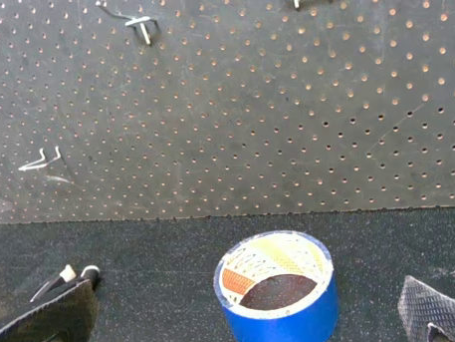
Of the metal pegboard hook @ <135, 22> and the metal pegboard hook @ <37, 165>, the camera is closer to the metal pegboard hook @ <135, 22>.
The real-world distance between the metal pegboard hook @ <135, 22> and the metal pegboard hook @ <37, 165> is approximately 26.2 centimeters.
